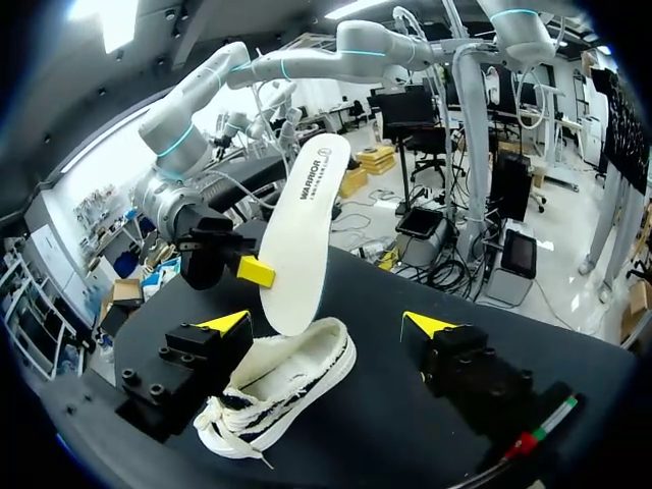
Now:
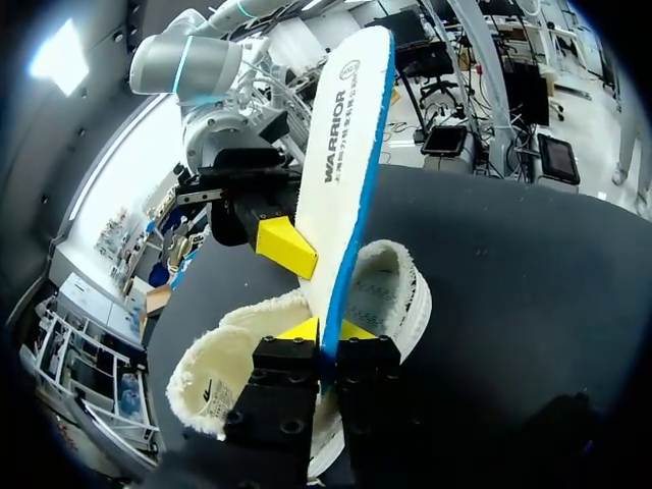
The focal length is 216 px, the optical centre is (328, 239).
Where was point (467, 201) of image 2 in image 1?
[395, 298]
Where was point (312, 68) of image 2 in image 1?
[324, 112]
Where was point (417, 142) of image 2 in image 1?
[397, 213]
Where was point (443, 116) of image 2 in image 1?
[426, 198]
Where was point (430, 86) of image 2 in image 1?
[426, 161]
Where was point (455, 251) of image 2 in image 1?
[376, 329]
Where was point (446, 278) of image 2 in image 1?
[365, 344]
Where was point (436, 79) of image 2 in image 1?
[433, 157]
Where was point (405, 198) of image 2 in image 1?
[356, 286]
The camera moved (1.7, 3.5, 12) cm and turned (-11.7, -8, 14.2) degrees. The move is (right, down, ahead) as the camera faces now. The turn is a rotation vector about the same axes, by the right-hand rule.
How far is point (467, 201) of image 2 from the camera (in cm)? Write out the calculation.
Same point in image 1: (395, 298)
Lens distortion: too large to triangulate
Depth by eye ≈ 18.7 cm
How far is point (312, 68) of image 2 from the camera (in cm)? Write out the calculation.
Same point in image 1: (324, 112)
Lens distortion: too large to triangulate
Depth by eye ≈ 404.5 cm
